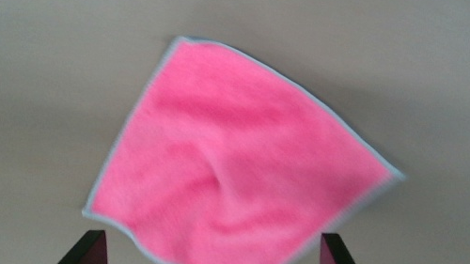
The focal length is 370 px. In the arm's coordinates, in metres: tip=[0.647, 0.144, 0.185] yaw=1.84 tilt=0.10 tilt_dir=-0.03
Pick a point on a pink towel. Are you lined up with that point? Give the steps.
Pink towel: pixel (229, 171)
Spot straight below the gripper: (233, 130)
Offset right in the image ≈ -0.005 m
Offset up in the image ≈ -0.041 m
Image right, in the arm's axes = (cos(yaw), sin(yaw)) = (cos(1.84), sin(1.84)) = (-0.266, 0.964)
Image up, in the arm's axes = (-sin(yaw), cos(yaw)) = (-0.964, -0.266)
Move = offset right * image right + offset up * image up = -0.005 * (-0.266, 0.964) + (-0.041) * (-0.964, -0.266) = (0.041, 0.006) m
New position = tip + move = (0.647, 0.144) + (0.041, 0.006) = (0.688, 0.150) m
Distance to move = sqrt(0.041^2 + 0.006^2) = 0.041 m
Lined up (within 0.02 m)? 0.041 >= 0.02, so no
